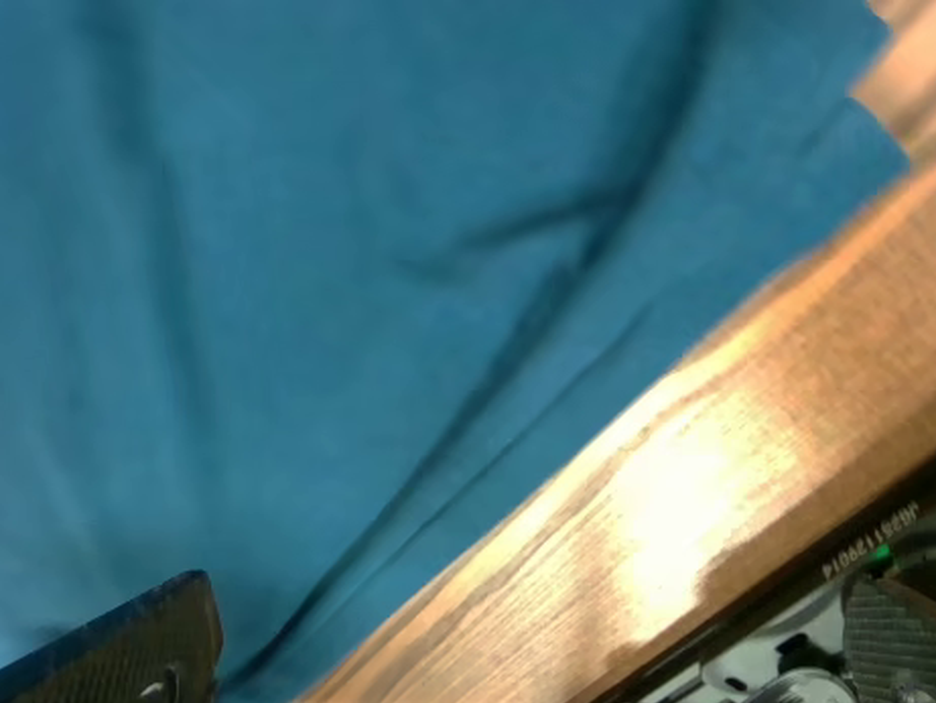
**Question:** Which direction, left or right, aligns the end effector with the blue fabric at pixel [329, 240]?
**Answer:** left

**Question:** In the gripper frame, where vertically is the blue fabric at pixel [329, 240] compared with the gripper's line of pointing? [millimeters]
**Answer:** 12 up

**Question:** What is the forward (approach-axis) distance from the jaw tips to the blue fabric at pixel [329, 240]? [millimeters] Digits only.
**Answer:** 168

